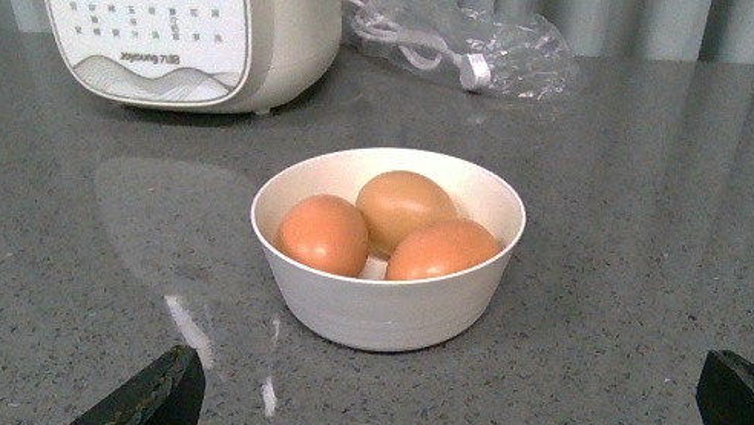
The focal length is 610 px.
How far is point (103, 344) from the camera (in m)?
0.260
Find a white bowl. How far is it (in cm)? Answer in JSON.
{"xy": [374, 313], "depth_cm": 23.5}
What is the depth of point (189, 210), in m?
0.360
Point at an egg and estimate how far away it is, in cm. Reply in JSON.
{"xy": [322, 235], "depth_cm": 26.5}
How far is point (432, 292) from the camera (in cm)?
22.9
